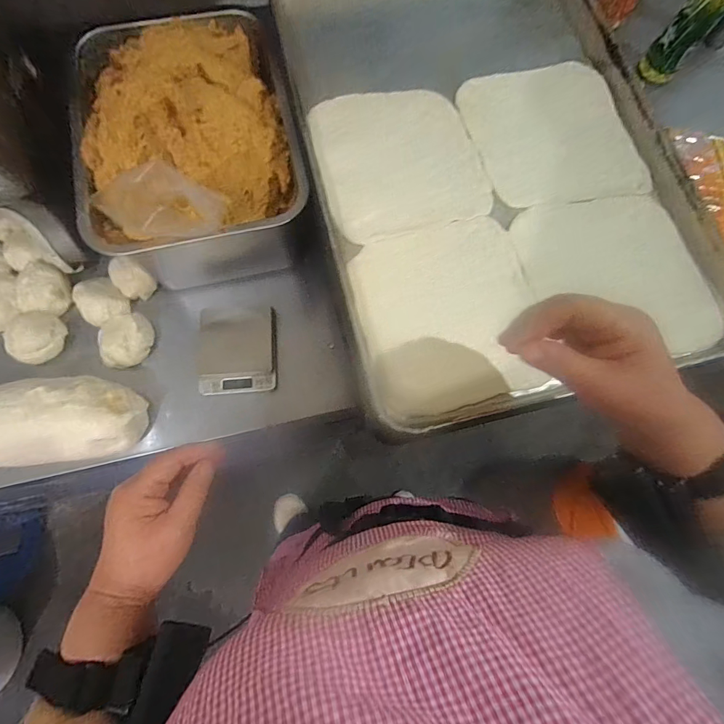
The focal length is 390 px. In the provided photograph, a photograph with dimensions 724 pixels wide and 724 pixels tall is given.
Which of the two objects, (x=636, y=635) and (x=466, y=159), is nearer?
(x=636, y=635)

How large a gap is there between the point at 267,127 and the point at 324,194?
15.2 centimetres

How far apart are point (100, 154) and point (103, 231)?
0.099 metres

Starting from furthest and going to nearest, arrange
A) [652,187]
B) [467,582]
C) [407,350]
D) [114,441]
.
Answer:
[114,441]
[652,187]
[407,350]
[467,582]

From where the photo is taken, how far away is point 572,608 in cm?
20.1

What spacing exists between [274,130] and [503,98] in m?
0.282

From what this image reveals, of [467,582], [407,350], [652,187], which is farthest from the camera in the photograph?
[652,187]

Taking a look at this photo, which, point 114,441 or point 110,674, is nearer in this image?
point 110,674

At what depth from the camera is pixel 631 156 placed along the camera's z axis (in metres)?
0.457

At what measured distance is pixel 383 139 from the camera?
0.454 metres

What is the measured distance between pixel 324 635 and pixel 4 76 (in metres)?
0.650

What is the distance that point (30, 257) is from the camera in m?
0.567

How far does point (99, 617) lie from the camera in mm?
267

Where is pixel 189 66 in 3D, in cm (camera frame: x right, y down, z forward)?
(-20.4, -35.1, 46.1)

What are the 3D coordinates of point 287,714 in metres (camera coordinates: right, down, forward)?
(-0.032, 0.153, 0.168)

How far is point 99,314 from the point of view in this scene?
1.753 feet

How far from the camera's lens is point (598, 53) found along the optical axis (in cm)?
48.7

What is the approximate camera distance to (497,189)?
44.2 cm

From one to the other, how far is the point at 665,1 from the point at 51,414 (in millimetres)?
1343

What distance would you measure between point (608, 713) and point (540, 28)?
702 millimetres

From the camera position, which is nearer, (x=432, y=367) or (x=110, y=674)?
(x=110, y=674)

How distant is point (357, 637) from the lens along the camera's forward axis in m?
0.198

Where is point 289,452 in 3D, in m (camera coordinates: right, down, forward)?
(-0.238, 0.297, 1.278)
